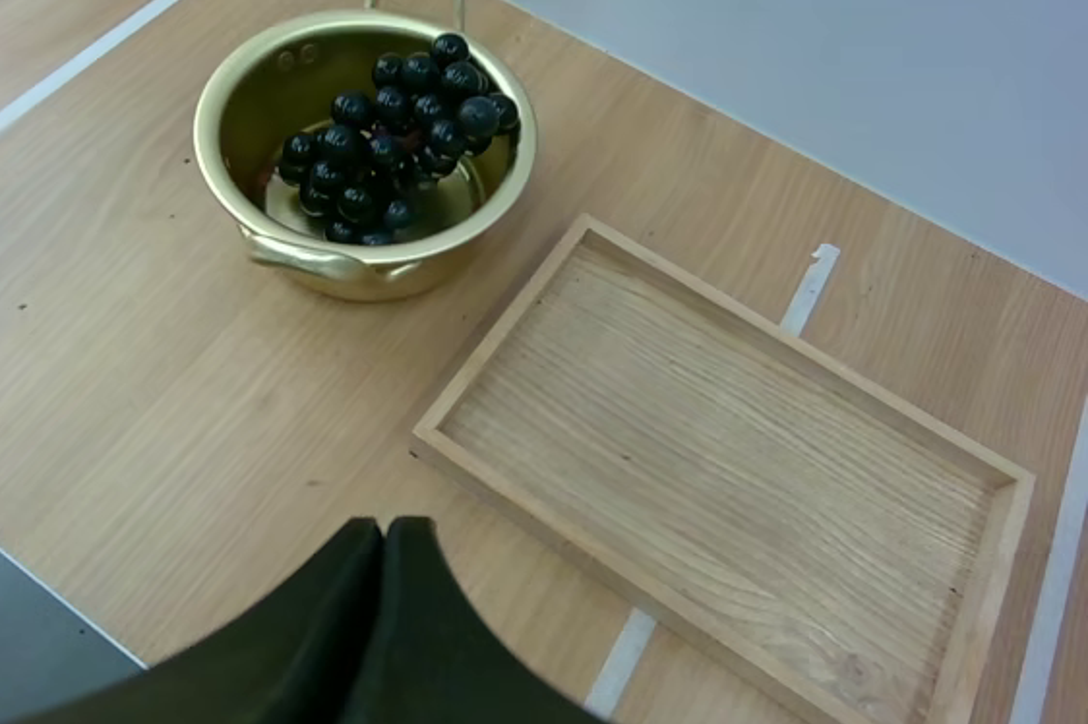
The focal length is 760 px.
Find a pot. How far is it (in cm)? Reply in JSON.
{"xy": [304, 248], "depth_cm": 30.1}
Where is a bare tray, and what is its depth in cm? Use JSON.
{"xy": [723, 452], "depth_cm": 37.1}
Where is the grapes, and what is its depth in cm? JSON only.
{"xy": [390, 136], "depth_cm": 38.7}
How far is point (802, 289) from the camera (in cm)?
43.2
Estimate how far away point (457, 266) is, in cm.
40.3
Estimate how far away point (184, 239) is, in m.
0.41
